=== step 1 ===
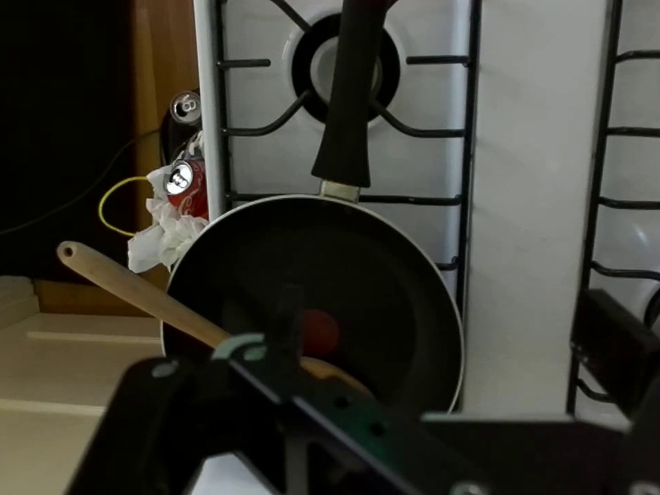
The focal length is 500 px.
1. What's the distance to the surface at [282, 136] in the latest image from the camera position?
About 0.491 metres from the camera.
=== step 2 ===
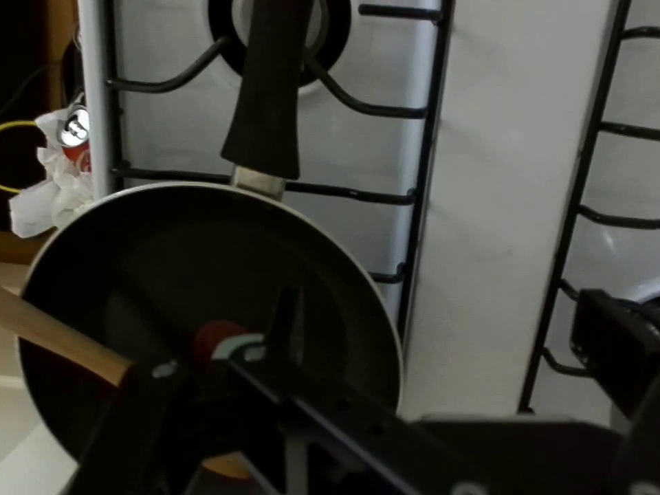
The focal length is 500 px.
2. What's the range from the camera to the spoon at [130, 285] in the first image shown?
The camera is 0.424 metres from the spoon at [130, 285] in the first image shown.
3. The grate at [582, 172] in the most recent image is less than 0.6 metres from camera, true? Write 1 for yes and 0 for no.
1
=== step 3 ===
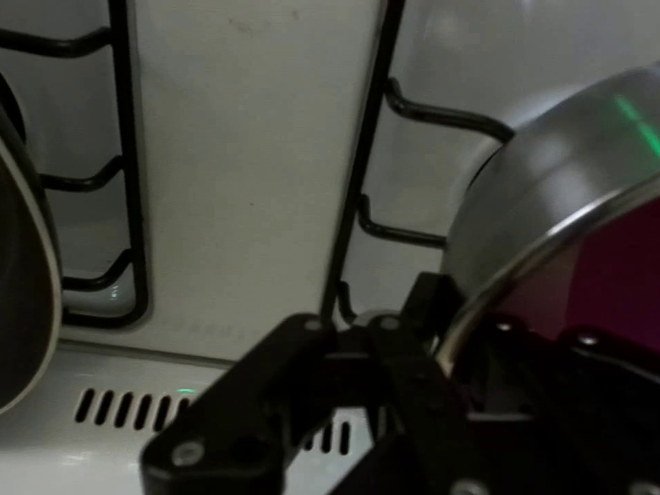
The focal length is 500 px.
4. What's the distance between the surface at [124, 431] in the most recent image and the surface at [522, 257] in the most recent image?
About 0.261 metres, straight-line.
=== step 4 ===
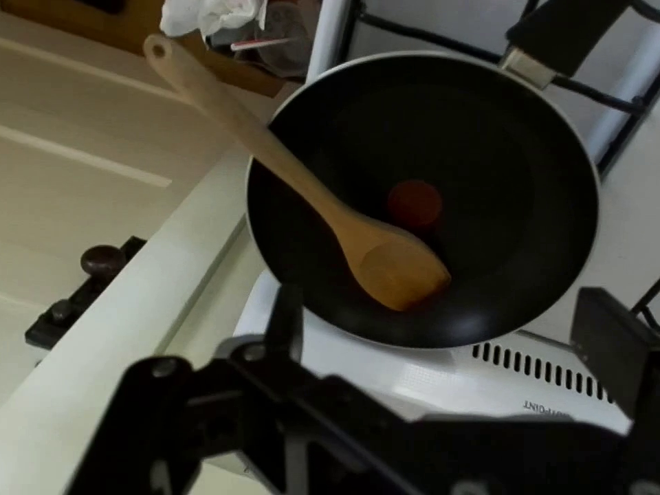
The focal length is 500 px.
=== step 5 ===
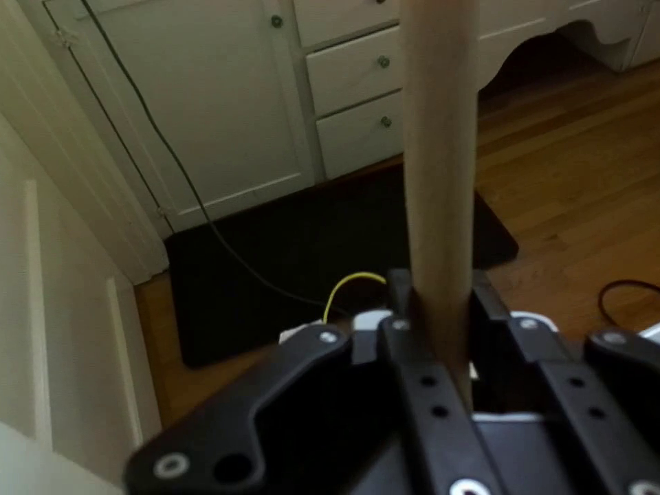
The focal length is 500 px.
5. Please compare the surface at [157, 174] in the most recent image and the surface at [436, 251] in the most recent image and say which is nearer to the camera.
Looks like the surface at [436, 251] in the most recent image.
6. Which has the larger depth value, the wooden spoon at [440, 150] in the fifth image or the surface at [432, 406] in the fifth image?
I think the wooden spoon at [440, 150] in the fifth image.
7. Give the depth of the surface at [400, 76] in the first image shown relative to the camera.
Approximately 0.462 metres.
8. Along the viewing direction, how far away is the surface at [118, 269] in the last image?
About 1.473 metres.
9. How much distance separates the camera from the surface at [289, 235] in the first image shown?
I'd say 0.449 metres.
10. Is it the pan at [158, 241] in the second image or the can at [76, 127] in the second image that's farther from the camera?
The farther one is the can.
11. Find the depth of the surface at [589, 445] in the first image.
About 0.088 metres from the camera.
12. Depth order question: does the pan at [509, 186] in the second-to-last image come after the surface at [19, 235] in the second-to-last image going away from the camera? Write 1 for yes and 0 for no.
0
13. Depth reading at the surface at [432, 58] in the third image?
Roughly 0.221 metres.
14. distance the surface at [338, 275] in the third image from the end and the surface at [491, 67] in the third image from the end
Around 0.133 metres.
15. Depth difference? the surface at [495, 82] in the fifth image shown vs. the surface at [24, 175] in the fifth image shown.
Around 0.903 metres, I think.
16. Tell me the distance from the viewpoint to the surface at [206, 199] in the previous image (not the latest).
Roughly 0.743 metres from the viewpoint.
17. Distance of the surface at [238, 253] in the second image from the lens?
Roughly 0.354 metres.
